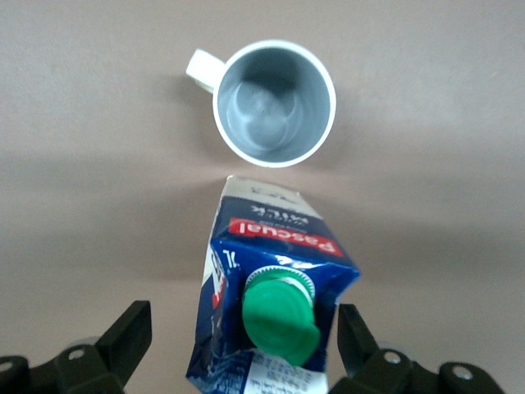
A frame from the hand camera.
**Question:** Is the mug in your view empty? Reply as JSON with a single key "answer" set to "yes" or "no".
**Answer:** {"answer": "yes"}

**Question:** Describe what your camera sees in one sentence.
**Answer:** A blue and white carton with a green cap sits between two black gripper fingers, with an empty white mug just beyond it on a plain beige-grey surface.

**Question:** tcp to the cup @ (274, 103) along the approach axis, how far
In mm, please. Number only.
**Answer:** 149

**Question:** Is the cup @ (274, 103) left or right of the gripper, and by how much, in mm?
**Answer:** right 19

